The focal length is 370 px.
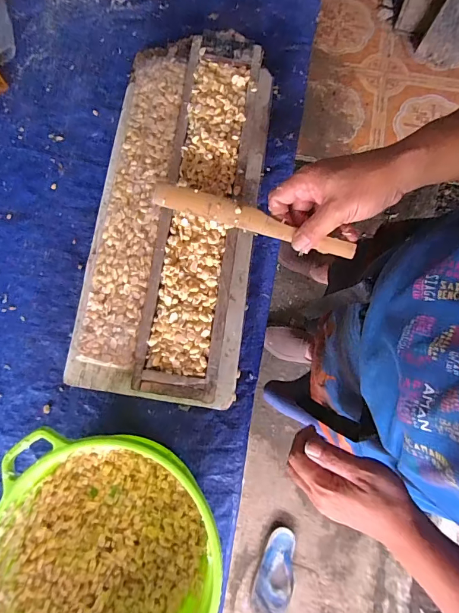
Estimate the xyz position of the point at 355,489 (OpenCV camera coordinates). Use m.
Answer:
(0.118, 0.169, 0.388)

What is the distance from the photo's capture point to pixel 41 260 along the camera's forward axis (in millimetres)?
448

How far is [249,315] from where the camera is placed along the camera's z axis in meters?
0.458

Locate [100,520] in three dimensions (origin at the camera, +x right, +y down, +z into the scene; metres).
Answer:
(-0.141, 0.224, 0.422)

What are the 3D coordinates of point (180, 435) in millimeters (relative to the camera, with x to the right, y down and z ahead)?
(-59, 142, 443)

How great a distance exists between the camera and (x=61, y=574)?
0.390 meters

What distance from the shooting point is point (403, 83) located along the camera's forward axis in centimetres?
134.6

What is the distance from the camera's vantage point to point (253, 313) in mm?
457

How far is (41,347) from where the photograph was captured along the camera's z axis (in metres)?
0.442

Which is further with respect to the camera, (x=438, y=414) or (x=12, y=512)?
(x=12, y=512)

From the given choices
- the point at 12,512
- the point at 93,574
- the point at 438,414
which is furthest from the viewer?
the point at 93,574

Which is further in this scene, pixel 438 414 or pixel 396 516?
pixel 396 516

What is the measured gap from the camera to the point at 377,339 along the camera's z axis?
366 mm

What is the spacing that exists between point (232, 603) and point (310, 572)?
10.29 inches

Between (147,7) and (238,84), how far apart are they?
0.223 meters

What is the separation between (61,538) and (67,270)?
0.943 ft

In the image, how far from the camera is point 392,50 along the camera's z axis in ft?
4.439

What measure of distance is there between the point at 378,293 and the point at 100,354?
29.4 centimetres

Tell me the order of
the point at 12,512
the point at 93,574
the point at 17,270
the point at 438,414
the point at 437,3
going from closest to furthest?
the point at 438,414 < the point at 12,512 < the point at 93,574 < the point at 17,270 < the point at 437,3

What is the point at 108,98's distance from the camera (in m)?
0.471

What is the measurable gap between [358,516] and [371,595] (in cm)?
112.3

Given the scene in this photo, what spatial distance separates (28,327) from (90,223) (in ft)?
0.487

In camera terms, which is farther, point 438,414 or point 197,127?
point 197,127
